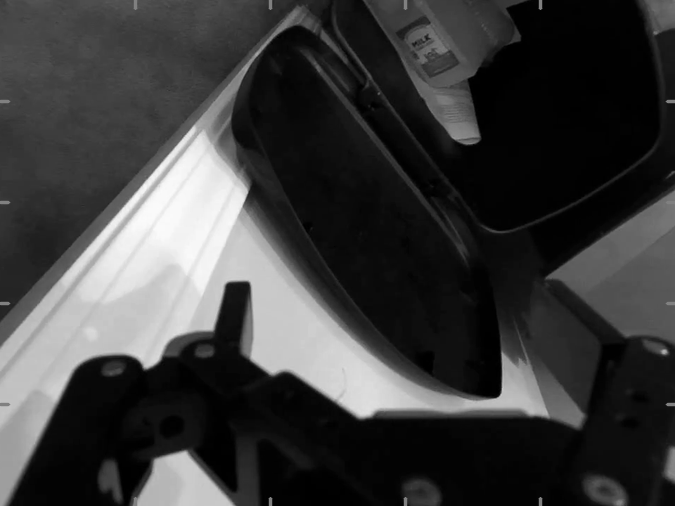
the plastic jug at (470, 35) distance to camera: 35 inches
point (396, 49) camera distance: 36 inches
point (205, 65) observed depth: 46 inches
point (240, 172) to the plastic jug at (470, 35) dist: 25 inches
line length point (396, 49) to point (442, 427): 36 inches
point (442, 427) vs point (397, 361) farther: Point (397, 361)
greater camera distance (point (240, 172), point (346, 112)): Point (346, 112)
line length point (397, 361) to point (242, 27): 37 inches
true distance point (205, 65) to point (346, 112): 27 inches
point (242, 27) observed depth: 44 inches
